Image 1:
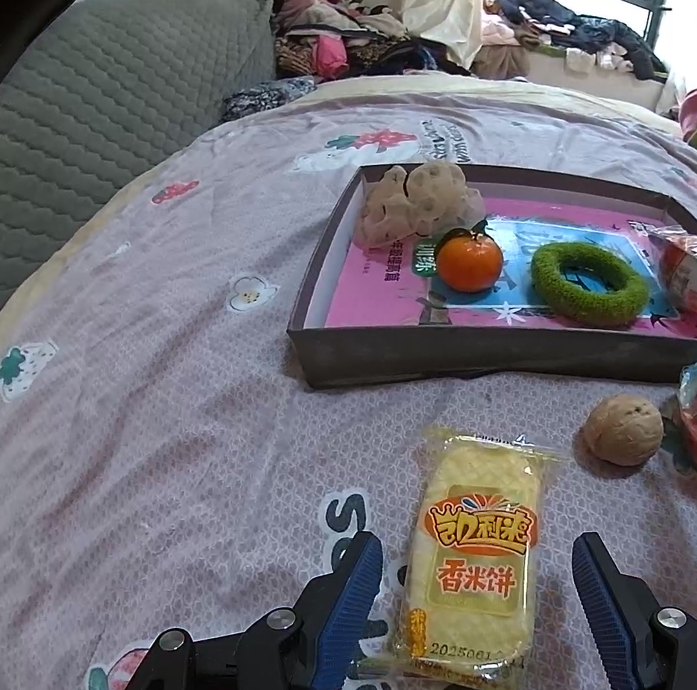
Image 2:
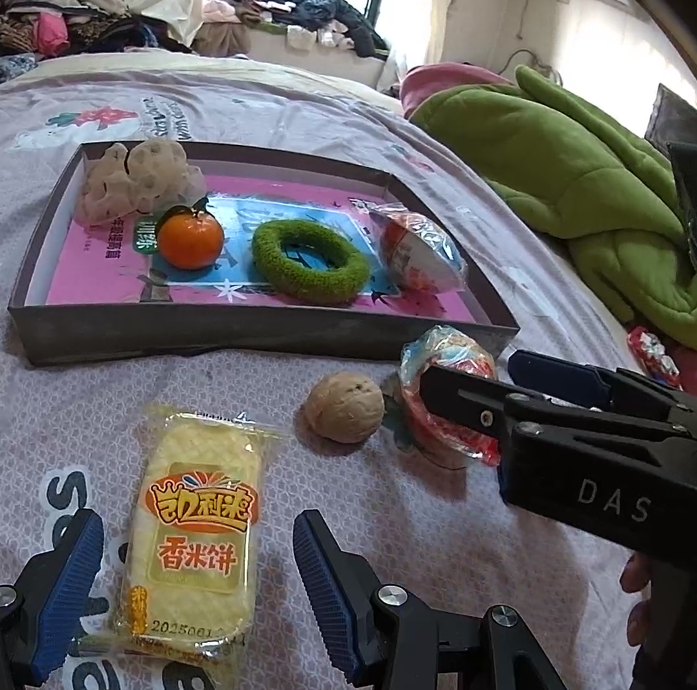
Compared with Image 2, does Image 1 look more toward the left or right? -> left
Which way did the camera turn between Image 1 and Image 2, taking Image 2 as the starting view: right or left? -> left
